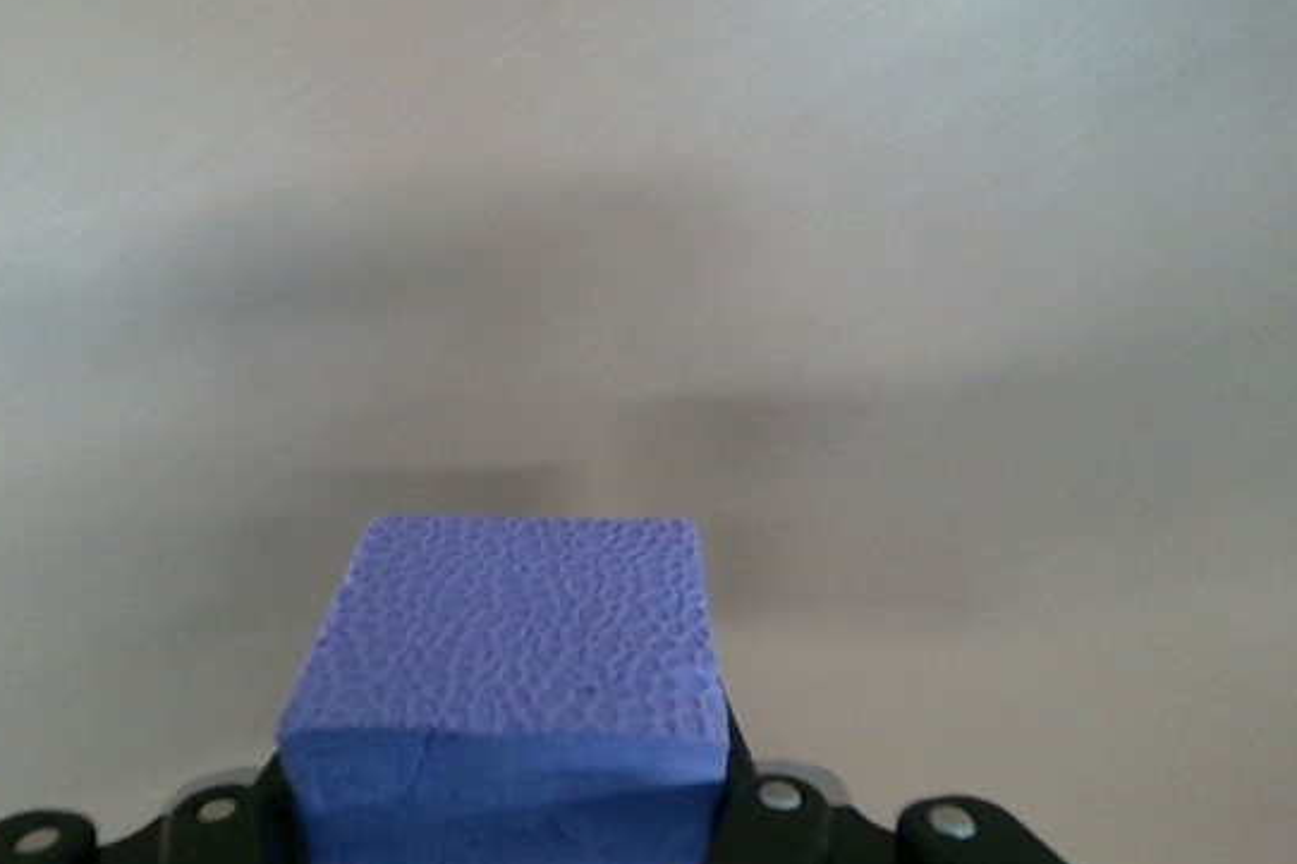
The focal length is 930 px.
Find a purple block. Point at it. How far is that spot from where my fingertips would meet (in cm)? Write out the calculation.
Where the fingertips would meet: at (523, 704), depth ≈ 16.4 cm
Purple block: at (508, 716), depth ≈ 12.5 cm
Forward = object depth - fingertip depth = 12.5 - 16.4 = -3.9 cm
Right of the fingertips ≈ 0.0 cm
Down from the fingertips ≈ -1.2 cm
Distance = √(forward² + right² + down²) = √((-3.9)² + 0.0² + (-1.2)²) = 4.1 cm
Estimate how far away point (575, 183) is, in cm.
22.0
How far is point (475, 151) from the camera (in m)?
0.219
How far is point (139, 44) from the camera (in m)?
0.218
